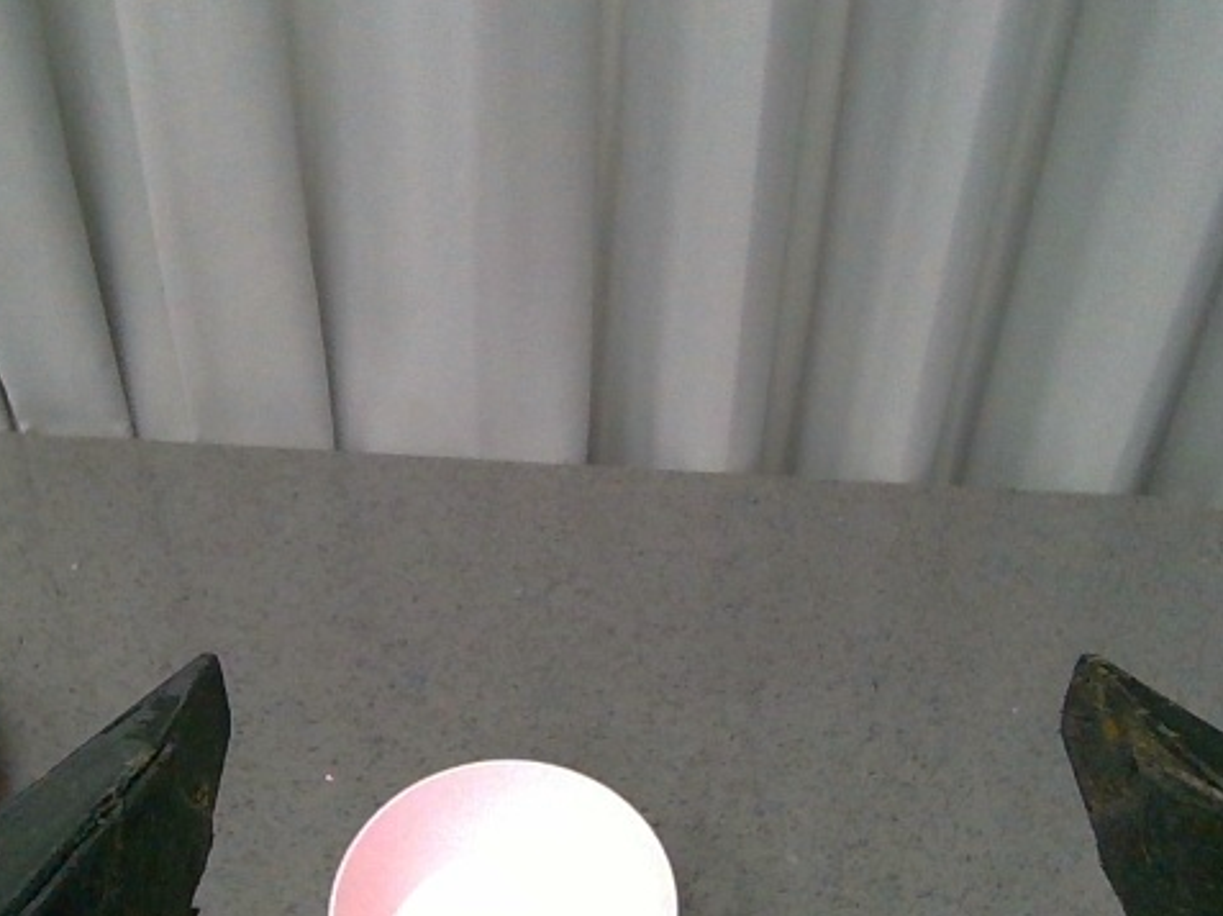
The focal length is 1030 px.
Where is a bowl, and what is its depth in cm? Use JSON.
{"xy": [503, 899], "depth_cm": 41.2}
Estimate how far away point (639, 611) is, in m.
0.563
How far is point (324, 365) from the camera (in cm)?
68.2
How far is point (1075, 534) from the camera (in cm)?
63.0
